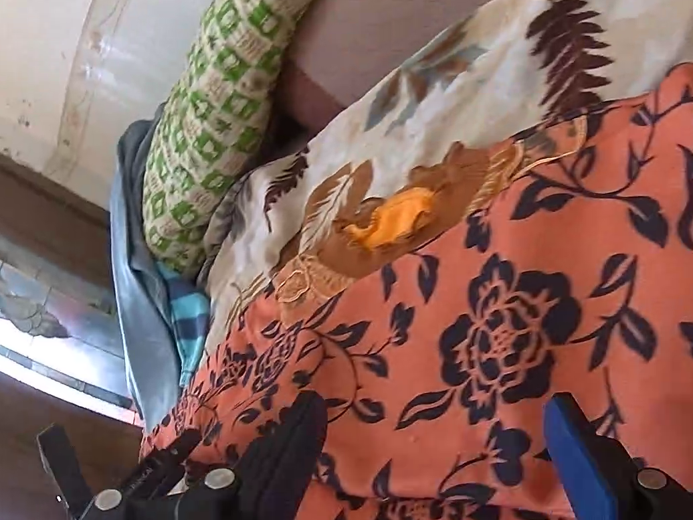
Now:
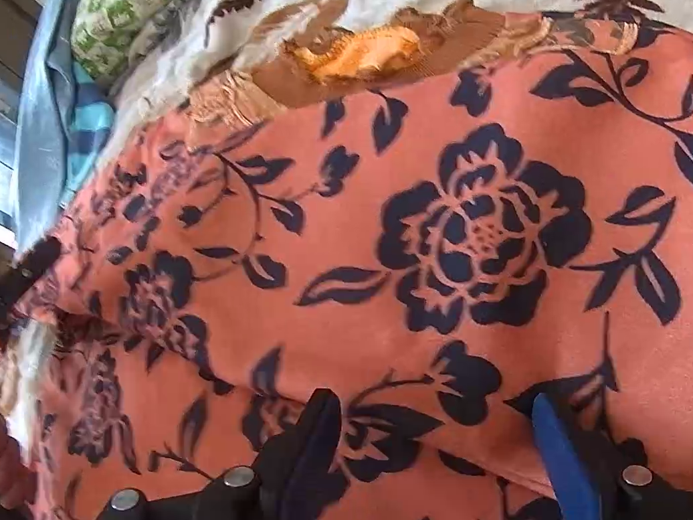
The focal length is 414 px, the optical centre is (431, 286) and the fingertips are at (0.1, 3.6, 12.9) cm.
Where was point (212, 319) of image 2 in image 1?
[336, 452]
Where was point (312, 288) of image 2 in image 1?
[404, 414]
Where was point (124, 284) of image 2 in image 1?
[257, 436]
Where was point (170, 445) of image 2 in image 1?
out of view
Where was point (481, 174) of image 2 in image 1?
[492, 295]
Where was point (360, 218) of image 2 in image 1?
[426, 355]
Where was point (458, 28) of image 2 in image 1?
[459, 174]
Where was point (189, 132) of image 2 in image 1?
[282, 312]
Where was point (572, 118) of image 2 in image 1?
[545, 225]
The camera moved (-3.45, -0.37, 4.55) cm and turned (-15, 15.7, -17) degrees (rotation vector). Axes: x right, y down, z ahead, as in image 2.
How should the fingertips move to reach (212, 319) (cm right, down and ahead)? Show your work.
Same point in image 1: (336, 452)
Lens distortion: too large to triangulate
Depth ≈ 16.1 cm
Right of the camera ≈ -9.5 cm
Down from the camera ≈ 1.4 cm
From the fingertips = (right, down, depth) − fingertips = (-9.5, 1.4, 16.1) − (0.1, 3.6, 12.9) = (-9.6, -2.2, 3.2) cm
Would the fingertips close on that exact spot? no
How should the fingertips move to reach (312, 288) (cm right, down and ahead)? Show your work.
Same point in image 1: (404, 414)
Lens distortion: small
Corrected for the turn = (404, 414) rotated by (15, -15.7, 17) degrees = (268, 276)
Shift in x = 268 − 312 = -44 px
Pixels from centre = 268 − 431 = -163 px
Depth = (focal length × move right − pixels from centre × move ahead) / shift = (414 × (-3.45) − (-163) × 4.55) / (-44) = (-1428.3 − (-741.65)) / (-44) = -686.65 / (-44) = 15.6 cm
Right of the camera ≈ -4.7 cm
Down from the camera ≈ 0.0 cm
From the fingertips = (right, down, depth) − fingertips = (-4.7, 0.0, 15.6) − (0.1, 3.6, 12.9) = (-4.8, -3.6, 2.7) cm
Would the fingertips close on that exact spot? no
